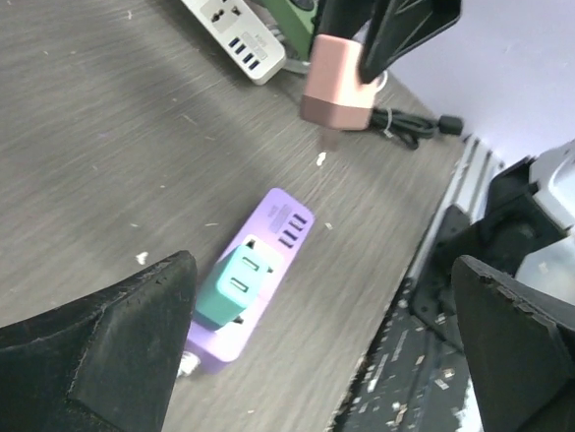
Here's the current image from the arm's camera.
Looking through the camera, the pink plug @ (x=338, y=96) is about 217 millimeters away.
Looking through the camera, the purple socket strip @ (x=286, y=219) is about 368 millimeters away.
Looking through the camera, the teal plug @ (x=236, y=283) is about 261 millimeters away.
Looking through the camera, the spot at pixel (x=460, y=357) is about 417 millimeters away.
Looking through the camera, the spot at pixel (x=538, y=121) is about 631 millimeters away.
